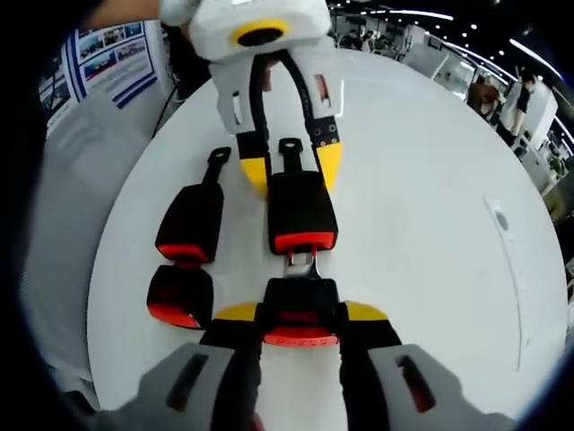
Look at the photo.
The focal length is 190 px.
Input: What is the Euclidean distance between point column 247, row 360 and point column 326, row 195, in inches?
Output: Roughly 5.1 in.
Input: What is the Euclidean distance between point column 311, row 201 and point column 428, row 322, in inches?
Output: Roughly 6.0 in.
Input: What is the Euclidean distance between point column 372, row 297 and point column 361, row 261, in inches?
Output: Roughly 1.3 in.
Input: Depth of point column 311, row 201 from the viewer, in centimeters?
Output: Roughly 14.9 cm.
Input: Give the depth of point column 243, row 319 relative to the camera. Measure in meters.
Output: Roughly 0.084 m.
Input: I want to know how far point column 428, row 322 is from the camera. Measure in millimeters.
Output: Roughly 118 mm.
